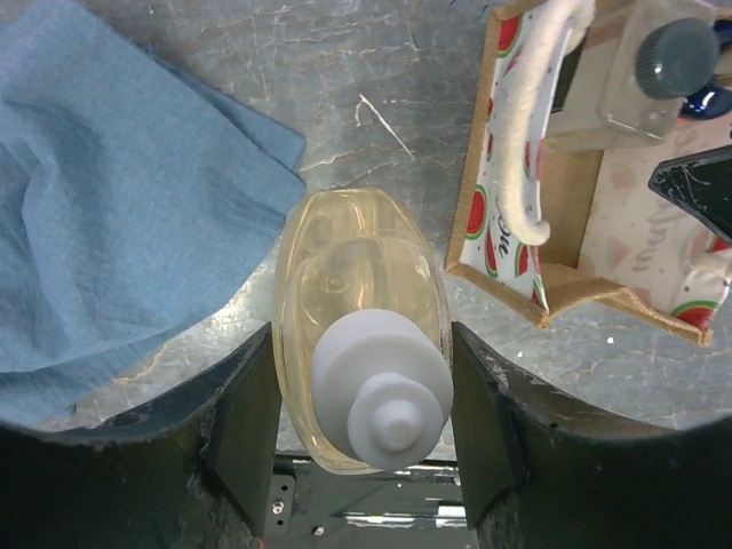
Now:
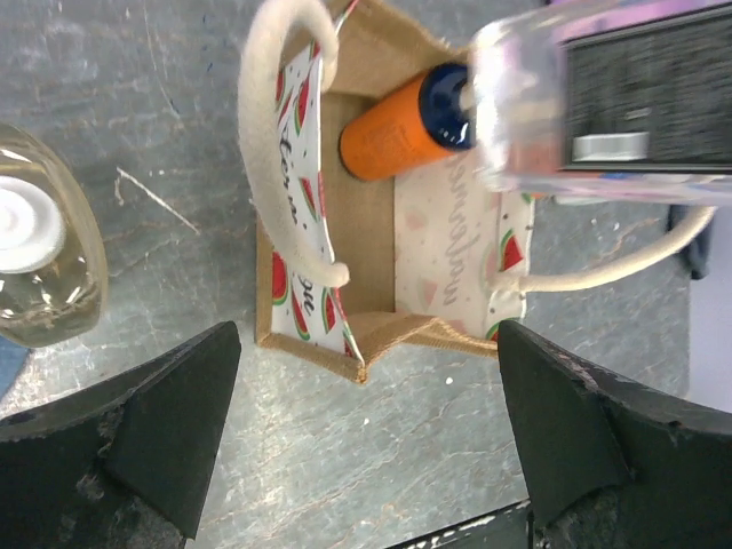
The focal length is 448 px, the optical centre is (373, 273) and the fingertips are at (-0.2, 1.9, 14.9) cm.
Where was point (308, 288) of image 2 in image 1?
[505, 234]
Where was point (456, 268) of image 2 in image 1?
[656, 237]
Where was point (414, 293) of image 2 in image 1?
[603, 251]
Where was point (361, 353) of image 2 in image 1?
[548, 304]
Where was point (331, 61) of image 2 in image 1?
[579, 31]
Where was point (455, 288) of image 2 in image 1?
[650, 257]
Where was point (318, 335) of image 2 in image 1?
[507, 277]
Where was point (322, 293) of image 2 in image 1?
[519, 242]
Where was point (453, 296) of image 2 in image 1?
[645, 264]
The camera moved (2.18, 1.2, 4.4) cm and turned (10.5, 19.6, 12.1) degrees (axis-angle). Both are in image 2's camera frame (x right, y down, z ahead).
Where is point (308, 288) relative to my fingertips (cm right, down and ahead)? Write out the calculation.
Match in image 1: (505, 234)
Lens distortion: small
Corrected for the turn = (505, 234) rotated by (-10.5, -19.6, -12.1) degrees = (347, 307)
Disparity in x = 347 − 308 = 39 px
Pixels from centre = 347 − 373 = -26 px
Depth = (focal length × move right − pixels from centre × move ahead) / disparity = (448 × 2.18 − (-26) × 4.4) / 39 = (976.64 − (-114.4)) / 39 = 1091.04 / 39 = 28.0 cm
Right of the camera = (x − centre x) × depth / focal length = (308 − 373) × 28.0 / 448 = -4.1 cm
Down from the camera = (y − centre y) × depth / focal length = (288 − 273) × 28.0 / 448 = 0.9 cm
Offset = (right, down, depth) − fingertips = (-4.1, 0.9, 28.0) − (-0.2, 1.9, 14.9) = (-3.9, -1.0, 13.1) cm
Between the fingers? no
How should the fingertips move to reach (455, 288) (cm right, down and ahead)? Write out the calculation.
Match in image 1: (650, 257)
Lens distortion: small, but the point shifts too little to triangulate reliably
Estimated depth ≈ 35.0 cm
Right of the camera = (x − centre x) × depth / focal length = (455 − 373) × 35.0 / 448 = 6.4 cm
Down from the camera = (y − centre y) × depth / focal length = (288 − 273) × 35.0 / 448 = 1.2 cm
Offset = (right, down, depth) − fingertips = (6.4, 1.2, 35.0) − (-0.2, 1.9, 14.9) = (6.6, -0.7, 20.1) cm
Between the fingers? no
